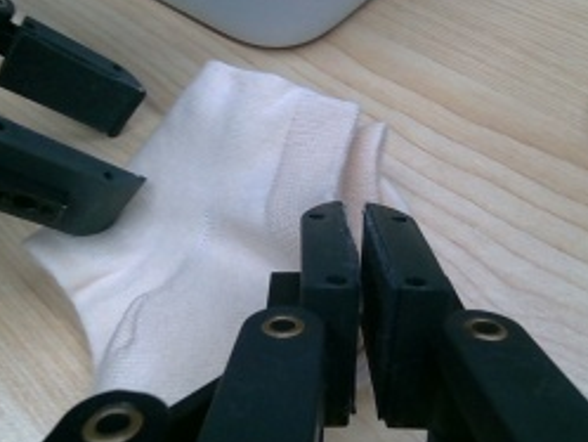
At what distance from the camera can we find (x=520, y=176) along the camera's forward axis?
16.3 centimetres

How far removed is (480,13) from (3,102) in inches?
7.44

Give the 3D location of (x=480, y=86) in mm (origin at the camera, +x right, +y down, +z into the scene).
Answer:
(68, -49, 186)

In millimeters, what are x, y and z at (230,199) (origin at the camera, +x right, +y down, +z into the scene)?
(-15, -5, 120)

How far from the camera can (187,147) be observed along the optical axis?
0.139 metres

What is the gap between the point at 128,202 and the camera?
137 mm

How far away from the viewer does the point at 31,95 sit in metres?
0.165

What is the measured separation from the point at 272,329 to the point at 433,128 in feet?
0.425

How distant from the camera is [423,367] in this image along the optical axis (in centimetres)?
7.2

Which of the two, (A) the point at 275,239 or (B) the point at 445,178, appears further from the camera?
(B) the point at 445,178

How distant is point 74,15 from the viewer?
0.219 meters

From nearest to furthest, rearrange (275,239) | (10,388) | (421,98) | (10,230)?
1. (275,239)
2. (10,388)
3. (10,230)
4. (421,98)

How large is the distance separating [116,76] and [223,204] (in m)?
0.075

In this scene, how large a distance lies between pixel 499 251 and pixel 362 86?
0.259 ft

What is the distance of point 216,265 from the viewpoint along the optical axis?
0.376 feet

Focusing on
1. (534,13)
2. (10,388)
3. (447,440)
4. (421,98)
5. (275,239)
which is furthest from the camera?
(534,13)

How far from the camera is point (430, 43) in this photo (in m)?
0.200

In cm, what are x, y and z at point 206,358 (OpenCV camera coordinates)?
(-1.7, 2.7, 10.0)

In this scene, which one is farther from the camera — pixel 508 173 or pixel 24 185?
pixel 508 173

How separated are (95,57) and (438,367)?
14.7 centimetres

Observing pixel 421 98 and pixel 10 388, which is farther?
pixel 421 98

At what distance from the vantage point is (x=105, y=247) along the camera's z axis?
0.135 m

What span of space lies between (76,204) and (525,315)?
0.399 feet
